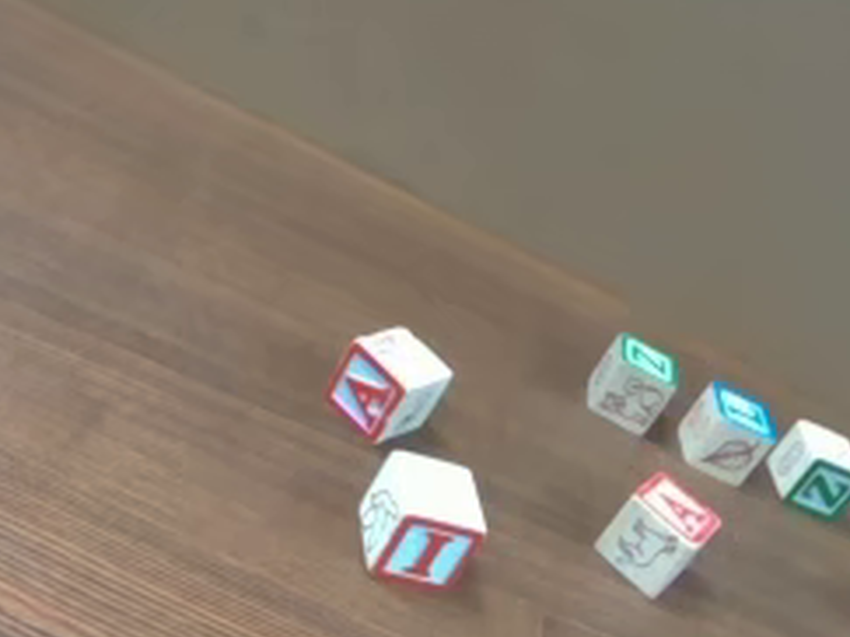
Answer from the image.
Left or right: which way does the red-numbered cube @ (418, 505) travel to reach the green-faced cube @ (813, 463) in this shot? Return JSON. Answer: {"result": "right"}
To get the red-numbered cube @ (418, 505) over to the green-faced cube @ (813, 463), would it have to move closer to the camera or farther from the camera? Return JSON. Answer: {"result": "farther"}
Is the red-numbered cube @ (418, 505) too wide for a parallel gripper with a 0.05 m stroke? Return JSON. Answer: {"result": false}
